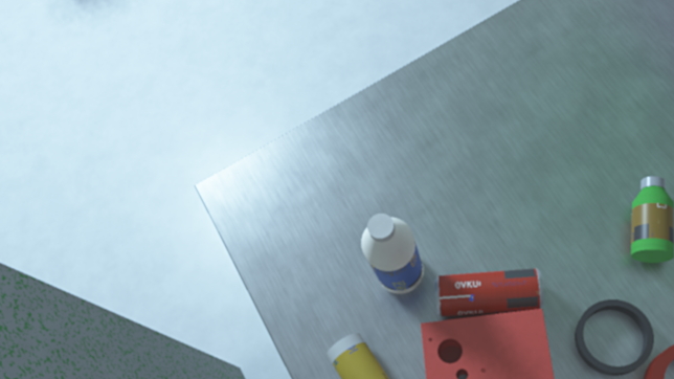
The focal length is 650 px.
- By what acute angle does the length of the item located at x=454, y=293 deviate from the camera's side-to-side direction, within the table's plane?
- 0 deg
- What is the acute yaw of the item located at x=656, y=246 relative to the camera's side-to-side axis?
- 80 deg
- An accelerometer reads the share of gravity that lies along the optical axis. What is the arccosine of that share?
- 28 deg
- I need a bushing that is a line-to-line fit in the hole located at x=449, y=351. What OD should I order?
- 31 millimetres
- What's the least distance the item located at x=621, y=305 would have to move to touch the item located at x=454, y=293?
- 47 millimetres
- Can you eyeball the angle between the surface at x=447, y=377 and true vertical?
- 90 deg
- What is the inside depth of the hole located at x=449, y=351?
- 46 millimetres
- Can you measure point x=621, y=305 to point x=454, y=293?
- 208 millimetres
